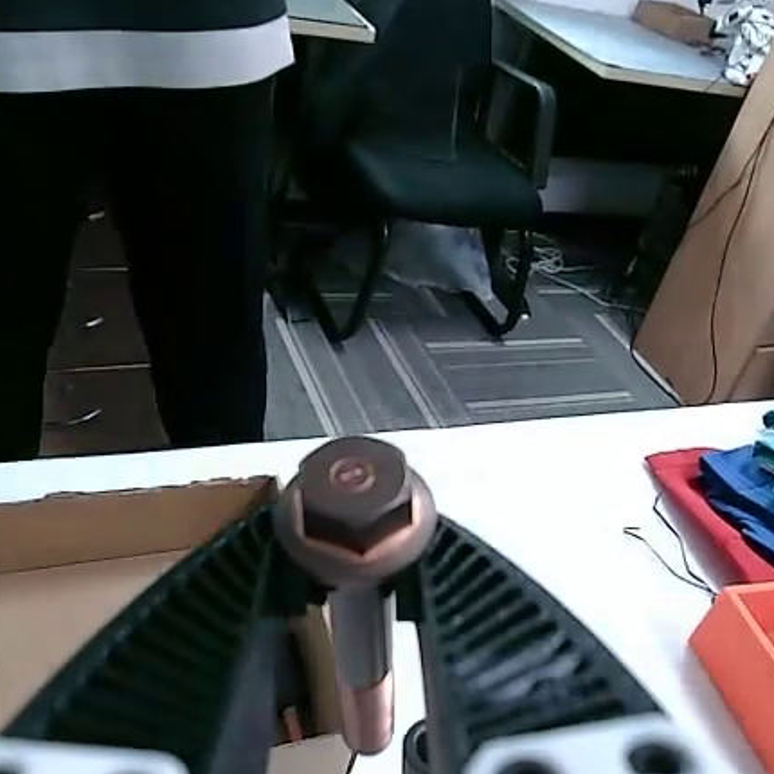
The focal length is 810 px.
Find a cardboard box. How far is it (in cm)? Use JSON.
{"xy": [683, 24], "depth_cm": 209.7}
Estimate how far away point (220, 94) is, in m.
0.79
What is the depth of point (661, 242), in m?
2.12
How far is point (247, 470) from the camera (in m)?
0.51
